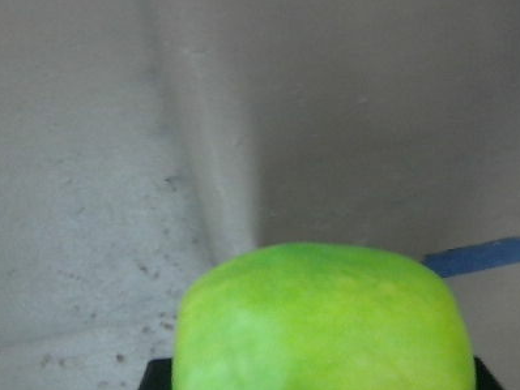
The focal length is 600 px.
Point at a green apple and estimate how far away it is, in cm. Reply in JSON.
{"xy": [324, 360], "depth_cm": 11.6}
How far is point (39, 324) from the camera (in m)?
0.228
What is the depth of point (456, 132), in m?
0.211
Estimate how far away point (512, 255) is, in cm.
21.9
